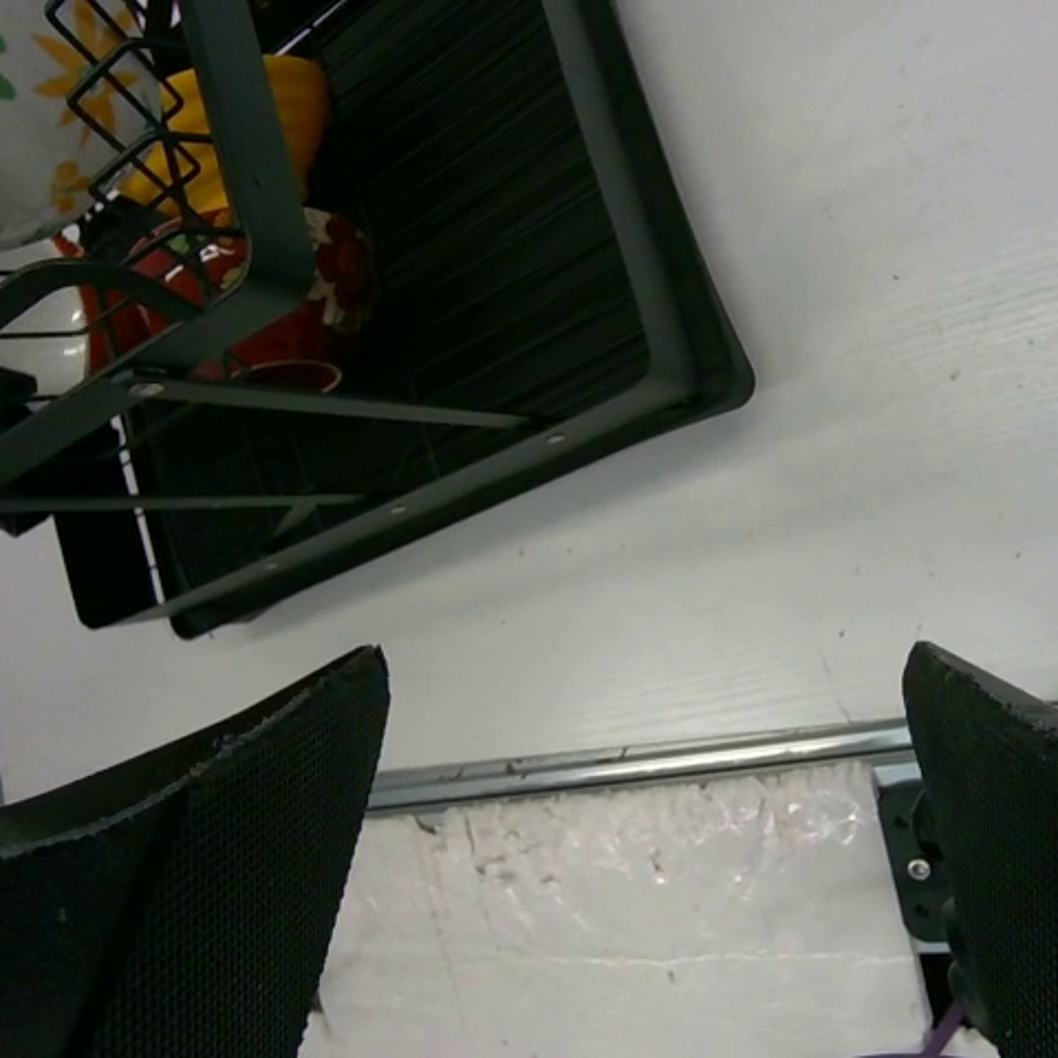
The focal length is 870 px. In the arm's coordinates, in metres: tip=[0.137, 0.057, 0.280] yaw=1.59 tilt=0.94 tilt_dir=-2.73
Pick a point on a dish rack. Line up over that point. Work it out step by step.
Dish rack: pixel (552, 331)
Spot straight below the gripper: (928, 567)
Gap right in the picture ≈ -0.179 m
Gap up in the picture ≈ 0.114 m
Picture right, in the arm's axes = (cos(yaw), sin(yaw)) = (cos(1.59), sin(1.59)) = (-0.019, 1.000)
Picture up, in the arm's axes = (-sin(yaw), cos(yaw)) = (-1.000, -0.019)
Move = gap right · picture right + gap up · picture up = -0.179 · (-0.019, 1.000) + 0.114 · (-1.000, -0.019) = (-0.111, -0.181) m
Goal = tip + move = (0.137, 0.057) + (-0.111, -0.181) = (0.026, -0.124) m
Distance to move = √((-0.111)² + (-0.181)²) = 0.212 m
Lined up before the move (within 0.02 m)? 0.212 ≥ 0.02, so no
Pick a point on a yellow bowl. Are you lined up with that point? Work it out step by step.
Yellow bowl: pixel (296, 78)
Spot straight below the gripper: (928, 567)
Gap right in the picture ≈ -0.287 m
Gap up in the picture ≈ 0.240 m
Picture right, in the arm's axes = (cos(yaw), sin(yaw)) = (cos(1.59), sin(1.59)) = (-0.019, 1.000)
Picture up, in the arm's axes = (-sin(yaw), cos(yaw)) = (-1.000, -0.019)
Move = gap right · picture right + gap up · picture up = -0.287 · (-0.019, 1.000) + 0.240 · (-1.000, -0.019) = (-0.235, -0.292) m
Goal = tip + move = (0.137, 0.057) + (-0.235, -0.292) = (-0.098, -0.235) m
Distance to move = √((-0.235)² + (-0.292)²) = 0.375 m
Lined up (within 0.02 m)? 0.375 ≥ 0.02, so no
